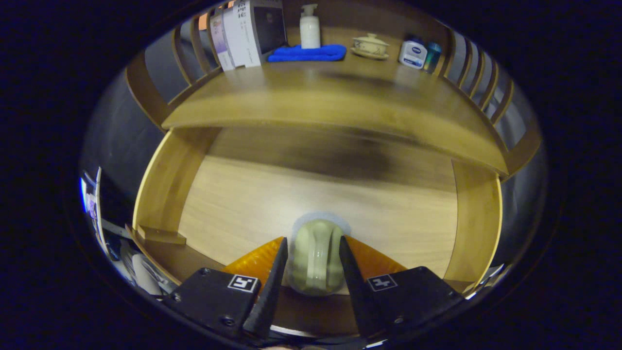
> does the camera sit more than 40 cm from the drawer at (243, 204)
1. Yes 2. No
2.
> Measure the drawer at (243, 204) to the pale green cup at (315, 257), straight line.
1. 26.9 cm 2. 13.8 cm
2.
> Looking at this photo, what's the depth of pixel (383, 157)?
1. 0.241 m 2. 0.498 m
1.
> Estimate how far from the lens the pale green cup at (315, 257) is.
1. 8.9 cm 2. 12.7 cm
2.
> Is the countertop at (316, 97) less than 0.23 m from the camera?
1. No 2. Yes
2.
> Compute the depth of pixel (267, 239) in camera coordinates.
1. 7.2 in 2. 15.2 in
1.
